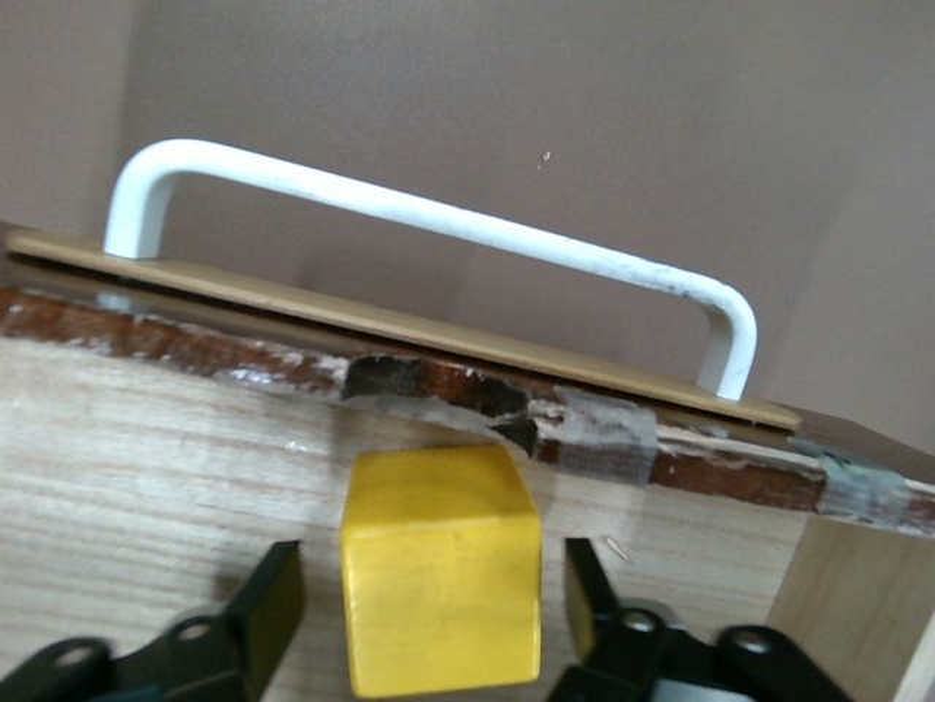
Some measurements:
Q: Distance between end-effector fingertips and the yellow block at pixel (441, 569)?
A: Looks like 3.0 cm.
